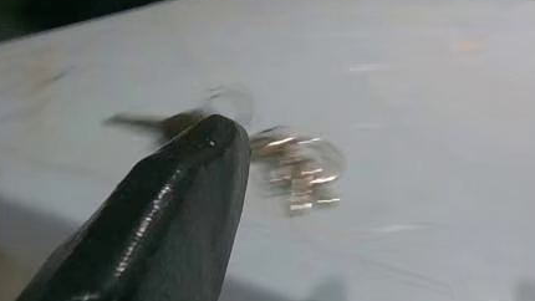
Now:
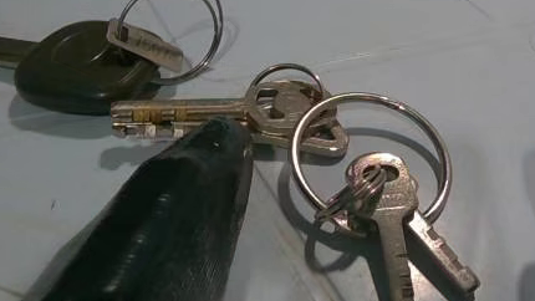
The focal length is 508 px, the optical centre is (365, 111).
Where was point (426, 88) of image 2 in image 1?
[344, 135]
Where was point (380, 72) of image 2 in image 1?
[325, 130]
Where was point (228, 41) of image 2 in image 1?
[259, 117]
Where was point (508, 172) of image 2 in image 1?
[369, 162]
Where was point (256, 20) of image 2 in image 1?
[274, 111]
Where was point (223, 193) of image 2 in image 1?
on the gripper
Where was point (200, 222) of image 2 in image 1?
on the gripper
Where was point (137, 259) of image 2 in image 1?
on the gripper
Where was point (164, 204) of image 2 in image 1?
on the gripper
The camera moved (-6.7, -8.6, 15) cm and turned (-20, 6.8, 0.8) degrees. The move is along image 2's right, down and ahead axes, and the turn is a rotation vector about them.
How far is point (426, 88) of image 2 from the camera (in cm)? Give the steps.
In image 1: (344, 135)
Lens distortion: small
Corrected for the turn = (344, 135) rotated by (20, -6.8, -0.8) degrees = (279, -47)
Parallax in x = 279 - 426 = -147 px
Pixels from centre = 279 - 365 = -86 px
Depth = (focal length * move right - pixels from centre * move ahead) / parallax = (508 * (-6.7) - (-86) * 15) / (-147) = (-3403.6 - (-1290)) / (-147) = -2113.6 / (-147) = 14.4 cm
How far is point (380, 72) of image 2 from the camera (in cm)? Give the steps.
In image 1: (325, 130)
Lens distortion: small
Corrected for the turn = (325, 130) rotated by (20, -6.8, -0.8) degrees = (258, -53)
Parallax in y = -53 - 72 = -125 px
Pixels from centre = -53 - 111 = -164 px
Depth = (focal length * move down - pixels from centre * move ahead) / parallax = (508 * (-8.6) - (-164) * 15) / (-125) = (-4368.8 - (-2460)) / (-125) = -1908.8 / (-125) = 15.3 cm
